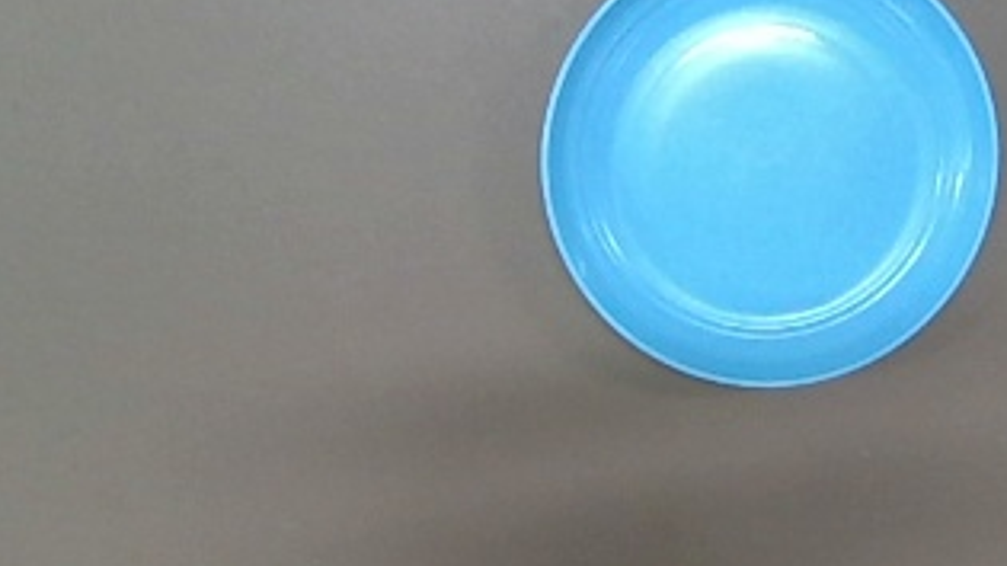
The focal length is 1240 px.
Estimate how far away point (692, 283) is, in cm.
56.3
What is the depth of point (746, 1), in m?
0.54
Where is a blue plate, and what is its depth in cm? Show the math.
Location: (772, 155)
Opposite edges: (541, 158), (995, 158)
Size in the image = 995 - 541 = 454 px
Actual size ≈ 19.7 cm
Depth = focal length * actual size / size in the image = 1240 * 19.7 / 454 = 53.8 cm
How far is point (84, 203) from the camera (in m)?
0.56
